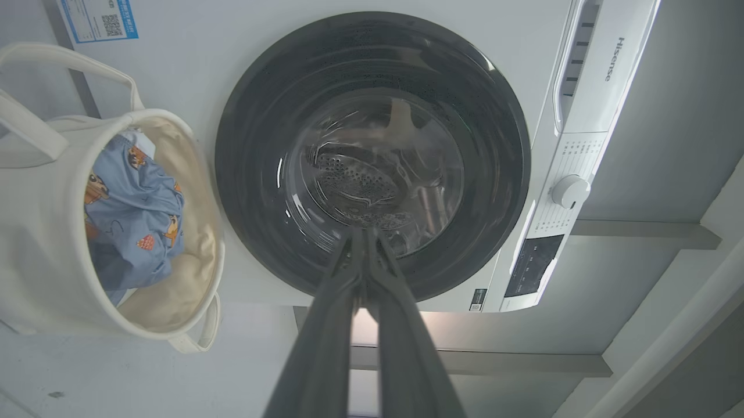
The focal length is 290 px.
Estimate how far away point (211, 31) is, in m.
0.375
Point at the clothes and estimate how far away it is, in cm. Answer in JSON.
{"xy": [136, 215], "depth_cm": 33.6}
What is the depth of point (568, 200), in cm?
46.6
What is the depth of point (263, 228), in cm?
50.0
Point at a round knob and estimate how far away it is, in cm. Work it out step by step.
Pixel: (571, 191)
Endpoints: (561, 206), (580, 177)
Apparent size = sqrt((580 - 561)**2 + (206 - 177)**2) = 35 px
True size ~ 5.4 cm
Distance = focal length * true size / apparent size = 290 * 5.4 / 35 = 44.7 cm
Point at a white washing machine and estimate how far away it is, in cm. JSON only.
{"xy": [197, 53], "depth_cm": 39.1}
